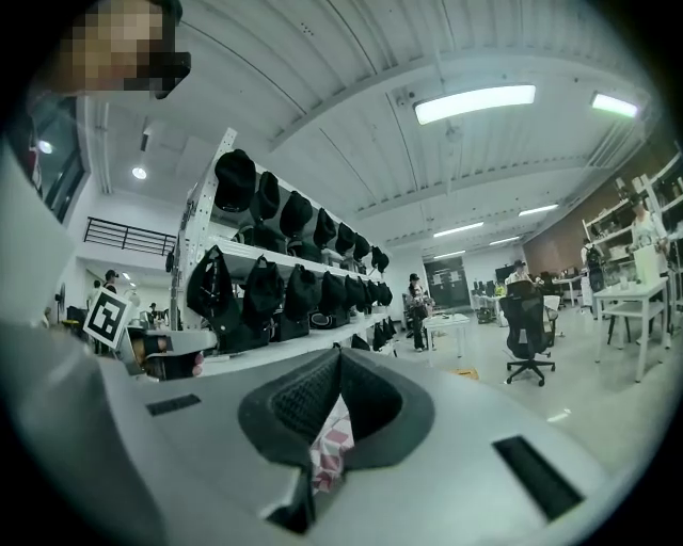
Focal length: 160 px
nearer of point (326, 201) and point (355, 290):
point (355, 290)
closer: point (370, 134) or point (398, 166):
point (370, 134)
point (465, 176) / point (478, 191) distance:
0.63 metres
